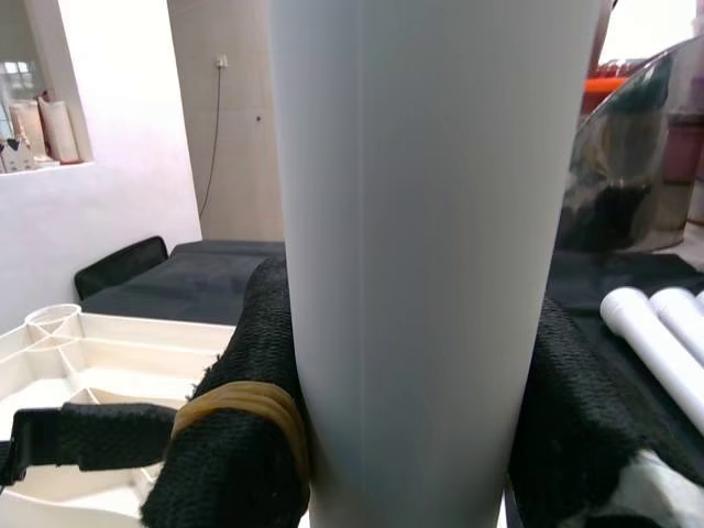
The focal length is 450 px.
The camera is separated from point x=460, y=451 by 5.9 cm.
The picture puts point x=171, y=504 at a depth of 5.3 cm.
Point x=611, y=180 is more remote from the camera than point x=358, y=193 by 68.0 cm.
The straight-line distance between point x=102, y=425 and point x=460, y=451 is 16.3 cm.
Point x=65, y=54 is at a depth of 101.6 cm.
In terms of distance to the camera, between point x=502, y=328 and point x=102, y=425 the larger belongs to point x=102, y=425.
